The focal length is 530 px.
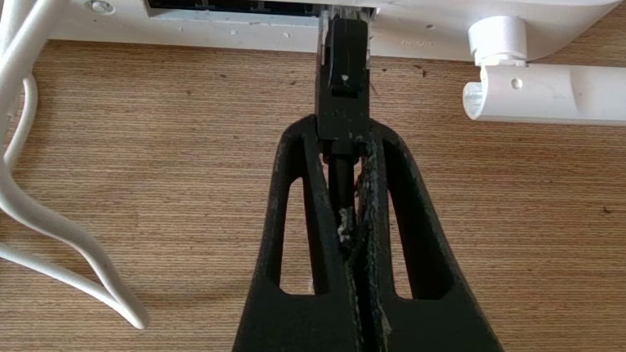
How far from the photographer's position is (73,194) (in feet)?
0.45

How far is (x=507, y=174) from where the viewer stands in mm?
154

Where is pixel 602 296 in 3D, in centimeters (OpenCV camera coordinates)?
(8.0, 3.3, 15.0)

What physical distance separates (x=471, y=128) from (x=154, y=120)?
9.0 cm

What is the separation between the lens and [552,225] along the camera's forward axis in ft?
0.50

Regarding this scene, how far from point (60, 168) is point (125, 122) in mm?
21

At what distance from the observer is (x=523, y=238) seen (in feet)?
0.49

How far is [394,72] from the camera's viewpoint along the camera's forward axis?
0.16 metres

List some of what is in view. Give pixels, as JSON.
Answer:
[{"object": "ethernet cable", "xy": [342, 71]}]

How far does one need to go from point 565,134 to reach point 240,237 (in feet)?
0.33

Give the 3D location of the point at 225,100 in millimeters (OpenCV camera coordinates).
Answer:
(-25, -21, 148)

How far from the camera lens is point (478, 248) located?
0.488ft

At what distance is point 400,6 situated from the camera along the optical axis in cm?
12.3

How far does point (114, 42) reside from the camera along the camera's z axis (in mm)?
148

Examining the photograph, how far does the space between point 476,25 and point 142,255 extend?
4.05 inches
